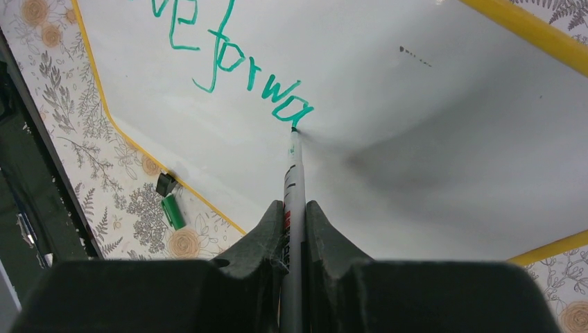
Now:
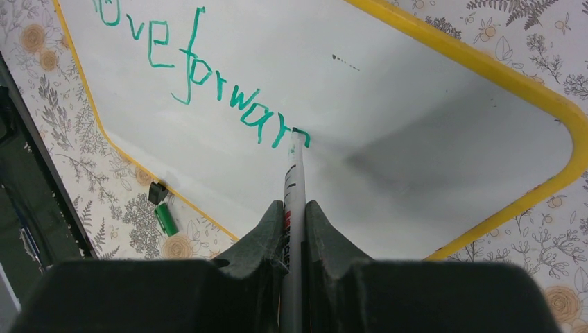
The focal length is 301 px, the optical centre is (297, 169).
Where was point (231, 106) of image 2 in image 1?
[263, 98]
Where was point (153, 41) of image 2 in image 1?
[177, 20]
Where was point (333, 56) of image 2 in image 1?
[401, 48]
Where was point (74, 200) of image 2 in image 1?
[75, 186]
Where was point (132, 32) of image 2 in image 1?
[153, 8]
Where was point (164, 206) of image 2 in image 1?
[172, 198]
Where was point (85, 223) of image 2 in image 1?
[87, 211]
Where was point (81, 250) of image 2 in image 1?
[81, 240]
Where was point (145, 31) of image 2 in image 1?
[168, 8]
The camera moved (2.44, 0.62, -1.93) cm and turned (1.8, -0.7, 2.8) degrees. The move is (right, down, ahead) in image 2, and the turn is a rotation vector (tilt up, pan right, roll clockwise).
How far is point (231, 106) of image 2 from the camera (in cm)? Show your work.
In image 1: (263, 98)
Lens distortion: small
Without the rotation = (263, 98) rotated by (-1.8, 0.7, -2.8) degrees = (264, 110)
Shift in x = 264 − 231 = 33 px
Pixels from centre = 264 − 297 = -33 px
Depth = (focal length × move right − pixels from centre × move ahead) ÷ shift = (301 × 2.44 − (-33) × (-1.93)) ÷ 33 = (734.44 − 63.69) ÷ 33 = 670.75 ÷ 33 = 20.3 cm
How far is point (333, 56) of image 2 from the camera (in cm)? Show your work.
In image 1: (401, 48)
Lens distortion: small
Without the rotation = (401, 48) rotated by (-1.8, 0.7, -2.8) degrees = (398, 53)
Shift in x = 398 − 333 = 65 px
Pixels from centre = 398 − 297 = 101 px
Depth = (focal length × move right − pixels from centre × move ahead) ÷ shift = (301 × 2.44 − 101 × (-1.93)) ÷ 65 = (734.44 − (-194.93)) ÷ 65 = 929.37 ÷ 65 = 14.3 cm
